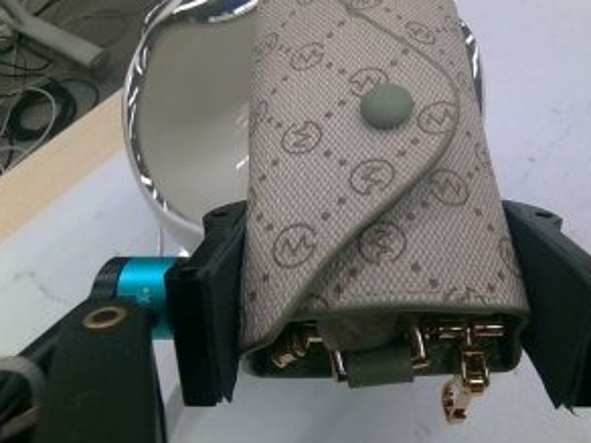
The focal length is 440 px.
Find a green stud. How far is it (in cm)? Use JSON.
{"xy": [387, 102], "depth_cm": 8.7}
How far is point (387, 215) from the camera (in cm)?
8.4
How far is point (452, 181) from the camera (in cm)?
8.8
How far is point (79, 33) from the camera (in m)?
1.398
